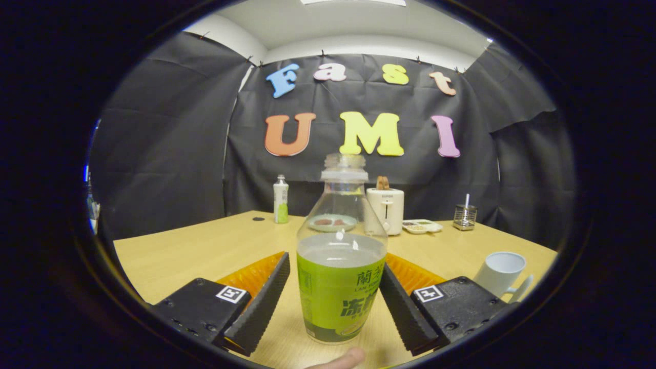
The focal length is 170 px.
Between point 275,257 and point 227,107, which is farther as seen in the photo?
point 227,107

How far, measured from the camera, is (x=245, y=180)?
90.2 cm

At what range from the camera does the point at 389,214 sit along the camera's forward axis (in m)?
0.50

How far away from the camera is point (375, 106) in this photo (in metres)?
0.86

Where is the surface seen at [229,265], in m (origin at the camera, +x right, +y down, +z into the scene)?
(-0.200, 0.173, 0.240)

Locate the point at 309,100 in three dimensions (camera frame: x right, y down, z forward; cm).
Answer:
(-14.7, -62.9, 89.5)

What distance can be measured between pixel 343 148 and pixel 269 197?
1.659 feet

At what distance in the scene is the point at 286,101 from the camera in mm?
909

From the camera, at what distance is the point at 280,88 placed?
0.91 m

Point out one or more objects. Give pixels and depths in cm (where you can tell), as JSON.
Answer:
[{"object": "wooden table", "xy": [204, 251], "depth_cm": 26.1}, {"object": "white toaster", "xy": [385, 207], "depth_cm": 50.1}, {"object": "clear bottle", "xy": [341, 266]}, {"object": "round pale dish", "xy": [333, 221], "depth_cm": 10.1}, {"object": "small glass holder", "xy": [465, 217]}, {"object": "white cup", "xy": [499, 271]}]

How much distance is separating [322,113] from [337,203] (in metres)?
0.94

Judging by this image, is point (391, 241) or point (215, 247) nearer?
point (215, 247)

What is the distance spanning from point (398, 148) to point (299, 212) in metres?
0.67

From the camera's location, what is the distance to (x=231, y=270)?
22.2 cm

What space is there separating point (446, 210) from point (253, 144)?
121.5 centimetres

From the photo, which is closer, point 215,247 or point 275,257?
point 275,257

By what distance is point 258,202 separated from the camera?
90.4 cm

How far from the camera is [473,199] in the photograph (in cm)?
72.7
